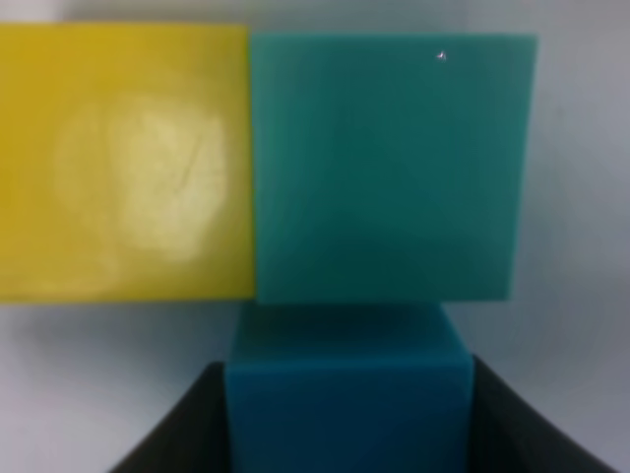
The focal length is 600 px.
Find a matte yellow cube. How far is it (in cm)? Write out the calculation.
Location: (124, 163)
Opposite edges: (126, 25), (126, 301)
Size in the image = 301 − 25 = 276 px
Physical size ≈ 3.8 cm
Distance from the camera = focal length × physical size / size in the image = 600 × 3.8 / 276 = 8.3 cm
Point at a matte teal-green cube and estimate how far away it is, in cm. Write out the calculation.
Location: (389, 168)
Opposite edges: (254, 169), (522, 169)
Size in the image = 522 − 254 = 268 px
Physical size ≈ 3.8 cm
Distance from the camera = focal length × physical size / size in the image = 600 × 3.8 / 268 = 8.5 cm
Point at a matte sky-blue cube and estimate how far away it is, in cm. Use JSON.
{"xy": [347, 389], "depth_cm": 10.0}
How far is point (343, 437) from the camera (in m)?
0.103
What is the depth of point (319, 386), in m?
0.100
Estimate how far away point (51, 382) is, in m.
0.136
